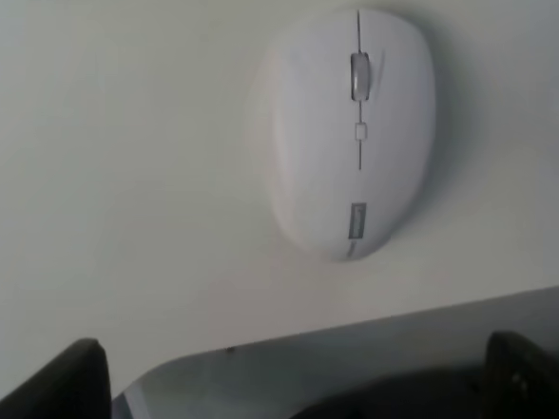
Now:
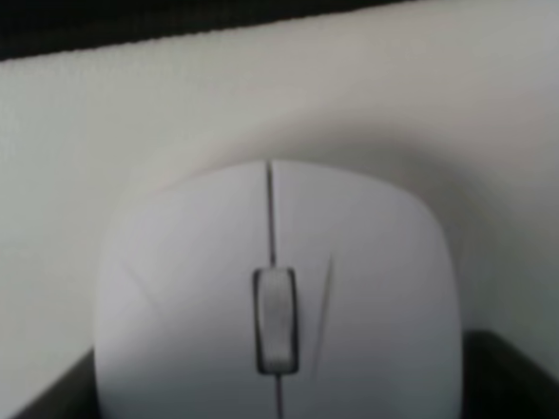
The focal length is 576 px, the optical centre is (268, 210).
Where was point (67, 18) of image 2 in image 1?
out of view
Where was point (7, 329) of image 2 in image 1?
[201, 116]
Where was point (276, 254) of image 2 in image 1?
[360, 47]
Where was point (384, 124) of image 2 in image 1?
[399, 2]
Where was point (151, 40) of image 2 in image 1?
out of view
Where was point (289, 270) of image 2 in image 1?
[366, 54]
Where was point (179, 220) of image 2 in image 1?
[316, 32]
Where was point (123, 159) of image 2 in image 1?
[276, 17]
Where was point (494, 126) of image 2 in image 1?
[448, 4]
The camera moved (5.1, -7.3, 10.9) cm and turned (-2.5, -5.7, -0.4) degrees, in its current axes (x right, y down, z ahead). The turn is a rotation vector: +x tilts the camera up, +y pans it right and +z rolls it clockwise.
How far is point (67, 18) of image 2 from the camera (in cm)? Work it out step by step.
In image 1: out of view, so can't triangulate
Depth ~ 9.3 cm
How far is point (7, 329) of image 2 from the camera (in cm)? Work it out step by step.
In image 1: (201, 116)
Lens distortion: small
With the camera's turn undone = (201, 116) rotated by (2.5, 5.7, 0.4) degrees = (259, 90)
Parallax in x = 259 - 7 = 252 px
Pixels from centre = 259 - 268 = -9 px
Depth = (focal length * move right - pixels from centre * move ahead) / parallax = (576 * 5.1 - (-9) * 10.9) / 252 = (2937.6 - (-98.1)) / 252 = 3035.7 / 252 = 12.0 cm
